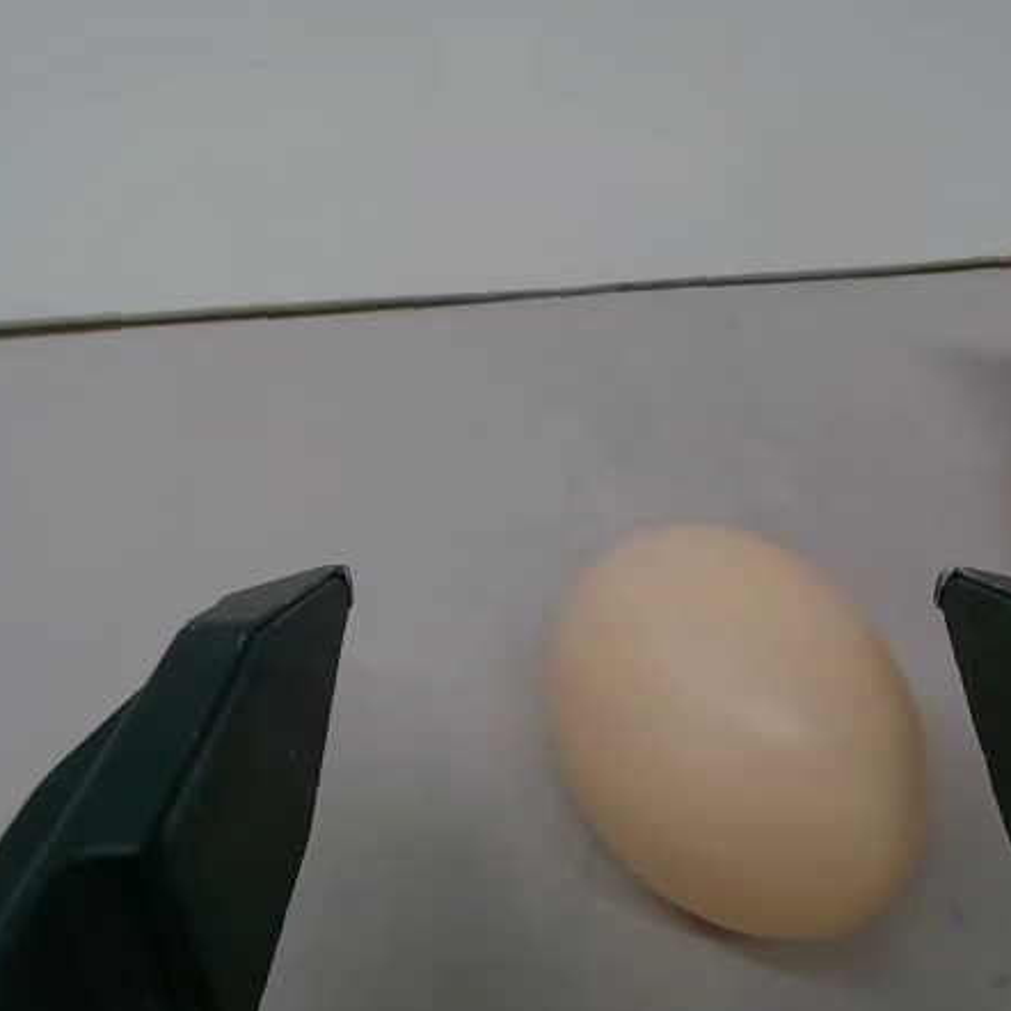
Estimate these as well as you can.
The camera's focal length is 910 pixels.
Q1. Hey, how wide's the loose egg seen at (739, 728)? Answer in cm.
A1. Approx. 3.7cm

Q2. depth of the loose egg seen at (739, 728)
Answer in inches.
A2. Approx. 3.5in

